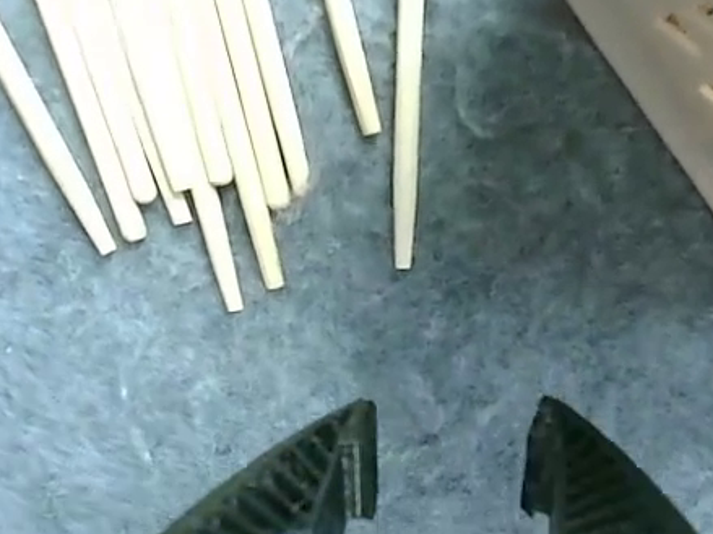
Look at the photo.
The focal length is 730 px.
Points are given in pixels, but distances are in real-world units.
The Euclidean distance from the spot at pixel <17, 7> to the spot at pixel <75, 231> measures 2.0 in.
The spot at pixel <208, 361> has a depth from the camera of 7.1 in.
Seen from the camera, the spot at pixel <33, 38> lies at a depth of 6.7 in.
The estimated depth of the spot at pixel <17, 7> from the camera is 6.7 in.
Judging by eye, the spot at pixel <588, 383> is 7.0 in from the camera.
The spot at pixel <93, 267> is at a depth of 7.0 in.
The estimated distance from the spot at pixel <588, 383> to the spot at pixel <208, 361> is 3.7 in.
